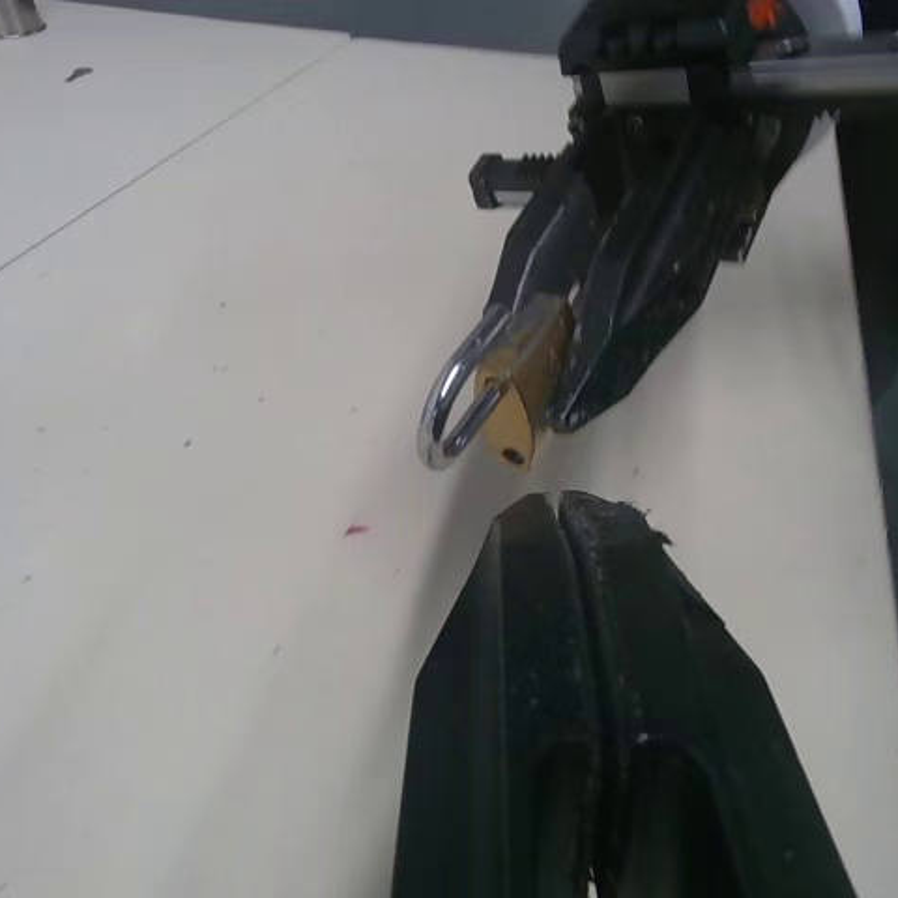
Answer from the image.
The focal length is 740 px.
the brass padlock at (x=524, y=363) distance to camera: 12.4 cm.
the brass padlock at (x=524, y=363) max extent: 3.1 cm.
